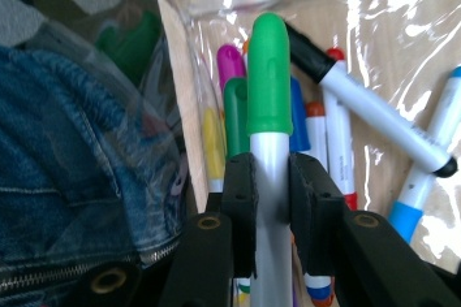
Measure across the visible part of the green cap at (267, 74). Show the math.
True span ≈ 1.7 cm
Edge pixels: (248, 74), (289, 74)
Apparent span = 289 − 248 = 41 px
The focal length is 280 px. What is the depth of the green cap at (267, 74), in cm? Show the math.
Depth = focal length × true span ÷ apparent span = 280 × 1.7 ÷ 41 = 11.6 cm
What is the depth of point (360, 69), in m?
0.181
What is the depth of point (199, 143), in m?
0.196
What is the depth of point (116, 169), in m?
0.228
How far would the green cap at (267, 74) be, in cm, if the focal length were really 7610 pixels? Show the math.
Depth = focal length × true span ÷ apparent span = 7610 × 1.7 ÷ 41 = 315.5 cm
